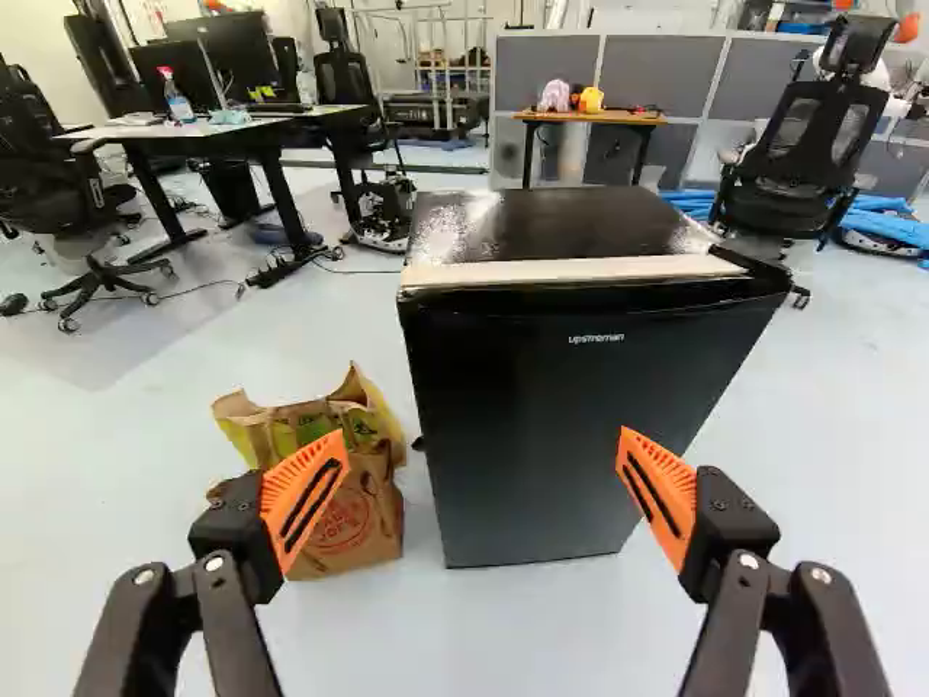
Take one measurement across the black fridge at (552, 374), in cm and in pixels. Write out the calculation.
True size ≈ 43.7 cm
Opposite edges: (412, 383), (741, 364)
Size in the image = √((741 - 412)² + (383 - 364)²) = 330 px
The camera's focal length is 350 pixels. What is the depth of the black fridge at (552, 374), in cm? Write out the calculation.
Distance from the camera = focal length · true size / size in the image = 350 · 43.7 / 330 = 46.3 cm
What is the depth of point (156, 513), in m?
0.959
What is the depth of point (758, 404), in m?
1.264
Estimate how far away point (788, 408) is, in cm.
124.7
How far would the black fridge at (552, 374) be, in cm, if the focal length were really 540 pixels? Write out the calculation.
Distance from the camera = focal length · true size / size in the image = 540 · 43.7 / 330 = 71.5 cm
